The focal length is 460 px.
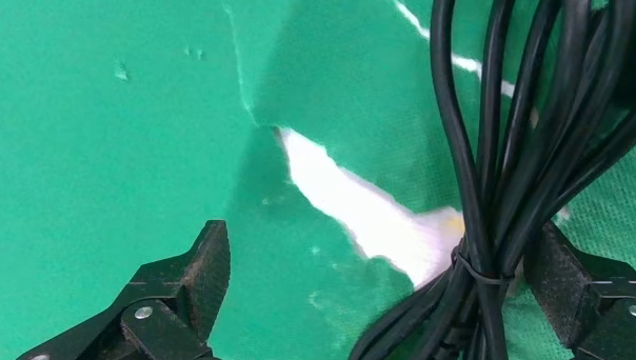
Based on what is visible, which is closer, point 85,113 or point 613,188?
point 613,188

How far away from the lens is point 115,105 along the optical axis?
0.20 metres

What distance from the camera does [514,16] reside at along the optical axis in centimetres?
13.4

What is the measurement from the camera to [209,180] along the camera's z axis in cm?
19.4

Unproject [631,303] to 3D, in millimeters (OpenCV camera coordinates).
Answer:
(72, 29, 99)

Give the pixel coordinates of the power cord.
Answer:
(491,204)

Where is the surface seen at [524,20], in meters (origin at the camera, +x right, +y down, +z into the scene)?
(0.061, -0.047, 0.133)

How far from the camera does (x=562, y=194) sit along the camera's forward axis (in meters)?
0.12

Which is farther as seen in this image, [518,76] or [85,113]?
[85,113]

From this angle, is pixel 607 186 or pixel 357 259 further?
pixel 357 259

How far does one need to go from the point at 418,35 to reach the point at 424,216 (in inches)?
2.37

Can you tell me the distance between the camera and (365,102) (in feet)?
0.52

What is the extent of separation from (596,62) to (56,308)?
0.28 m

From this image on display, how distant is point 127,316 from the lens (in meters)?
0.11

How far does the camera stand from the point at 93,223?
0.23m

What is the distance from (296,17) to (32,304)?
0.756 ft

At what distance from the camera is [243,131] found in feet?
0.59

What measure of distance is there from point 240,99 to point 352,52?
0.157 feet
